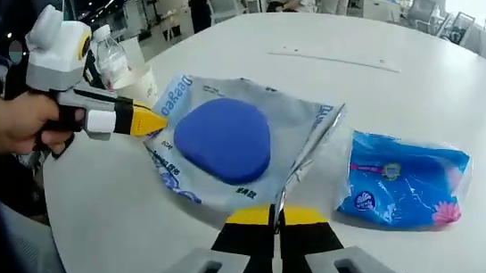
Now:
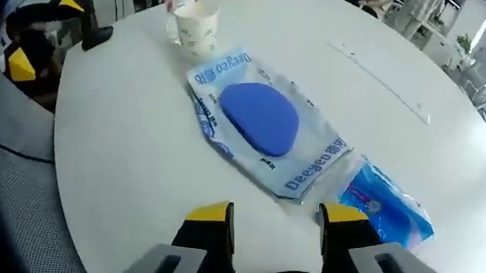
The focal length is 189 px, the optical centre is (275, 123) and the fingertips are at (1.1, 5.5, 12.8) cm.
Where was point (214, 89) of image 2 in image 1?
[166, 135]
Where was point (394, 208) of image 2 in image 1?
[415, 158]
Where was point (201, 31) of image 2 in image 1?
[142, 93]
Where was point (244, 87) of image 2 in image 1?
[195, 114]
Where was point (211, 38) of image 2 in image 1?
[155, 97]
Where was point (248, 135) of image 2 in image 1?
[215, 169]
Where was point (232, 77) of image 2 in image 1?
[180, 111]
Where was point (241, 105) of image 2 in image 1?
[197, 137]
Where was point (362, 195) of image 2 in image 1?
[373, 167]
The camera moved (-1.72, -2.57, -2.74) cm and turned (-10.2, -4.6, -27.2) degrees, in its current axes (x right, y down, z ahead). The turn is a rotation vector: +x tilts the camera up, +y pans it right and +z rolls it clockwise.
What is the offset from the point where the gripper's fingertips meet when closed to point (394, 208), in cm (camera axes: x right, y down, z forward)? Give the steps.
Match in image 1: (415, 158)
Lens distortion: too large to triangulate
Estimated depth: about 15.1 cm
Right of the camera: about 12.2 cm
Down from the camera: about 8.7 cm
From the fingertips = (right, down, depth) - fingertips = (12.2, 8.7, 15.1) - (1.1, 5.5, 12.8) = (11.1, 3.2, 2.3) cm
Between the fingers? no
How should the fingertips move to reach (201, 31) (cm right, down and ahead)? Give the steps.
Match in image 1: (142, 93)
Lens distortion: too large to triangulate
Estimated depth: about 22.3 cm
Right of the camera: about -10.2 cm
Down from the camera: about -12.6 cm
From the fingertips = (right, down, depth) - fingertips = (-10.2, -12.6, 22.3) - (1.1, 5.5, 12.8) = (-11.3, -18.1, 9.5) cm
Between the fingers? no
